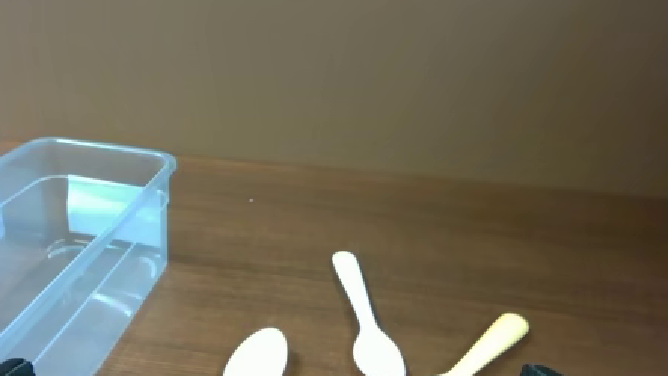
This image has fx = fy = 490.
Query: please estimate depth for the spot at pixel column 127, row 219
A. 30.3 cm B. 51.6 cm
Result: A
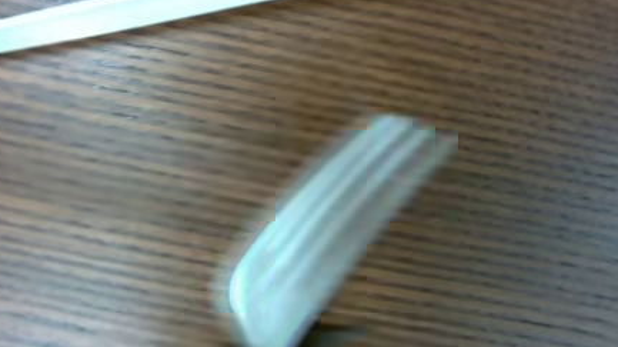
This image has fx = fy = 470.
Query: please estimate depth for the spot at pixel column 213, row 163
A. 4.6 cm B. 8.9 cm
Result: B
